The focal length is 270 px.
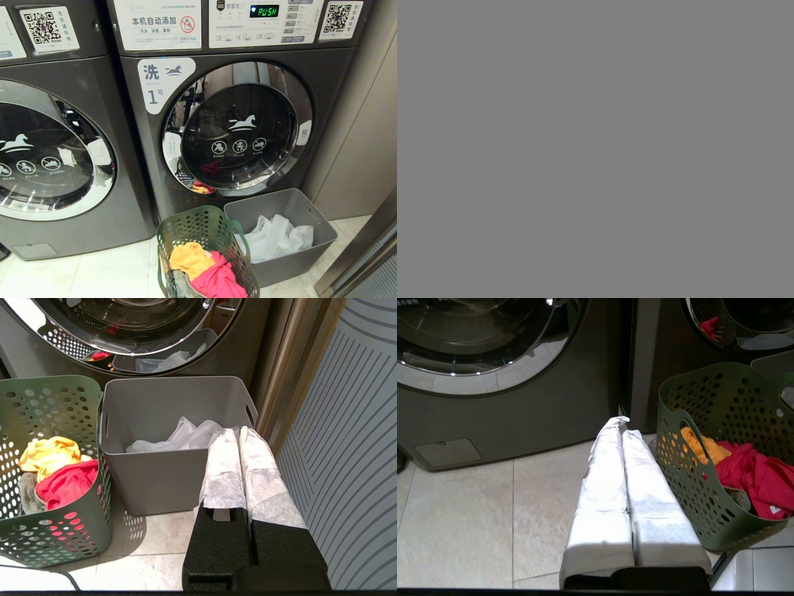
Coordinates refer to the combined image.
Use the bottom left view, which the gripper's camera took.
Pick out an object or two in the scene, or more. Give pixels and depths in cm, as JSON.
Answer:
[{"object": "grey bin", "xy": [164, 479], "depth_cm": 62.4}]

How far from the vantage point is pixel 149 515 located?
758 millimetres

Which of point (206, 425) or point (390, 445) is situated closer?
point (390, 445)

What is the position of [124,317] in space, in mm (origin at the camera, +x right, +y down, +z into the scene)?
(-170, -299, 625)

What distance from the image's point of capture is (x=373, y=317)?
241 millimetres

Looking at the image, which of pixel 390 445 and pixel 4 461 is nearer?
pixel 390 445

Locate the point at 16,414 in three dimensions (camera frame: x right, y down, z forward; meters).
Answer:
(-0.455, -0.081, 0.694)

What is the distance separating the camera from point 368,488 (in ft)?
0.807

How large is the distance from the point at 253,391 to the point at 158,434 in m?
0.318

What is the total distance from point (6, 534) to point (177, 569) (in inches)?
14.31

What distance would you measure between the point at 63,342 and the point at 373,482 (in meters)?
0.695

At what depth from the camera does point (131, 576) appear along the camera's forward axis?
64.7 cm

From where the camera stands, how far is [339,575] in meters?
0.288

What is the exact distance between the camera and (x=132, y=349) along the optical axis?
659 mm

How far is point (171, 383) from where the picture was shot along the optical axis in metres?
0.722

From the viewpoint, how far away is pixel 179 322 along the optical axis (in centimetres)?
63.4

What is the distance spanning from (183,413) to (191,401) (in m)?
0.049
